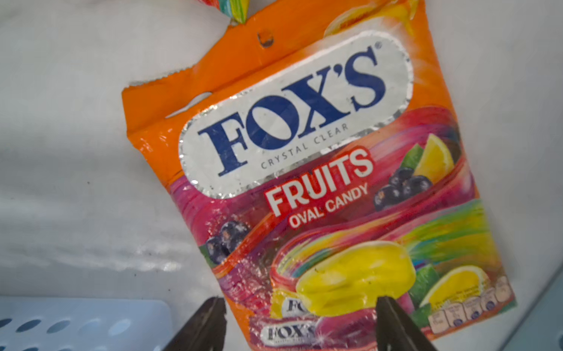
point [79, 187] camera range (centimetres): 13.5
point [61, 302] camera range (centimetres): 14.4
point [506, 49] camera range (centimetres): 10.0
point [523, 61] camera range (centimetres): 10.1
